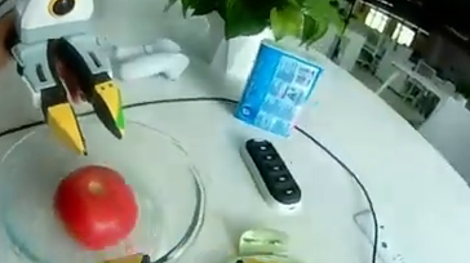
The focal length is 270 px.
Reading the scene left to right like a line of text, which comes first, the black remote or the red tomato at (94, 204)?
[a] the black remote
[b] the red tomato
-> b
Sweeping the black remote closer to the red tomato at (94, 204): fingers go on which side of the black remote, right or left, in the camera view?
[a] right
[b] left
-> a
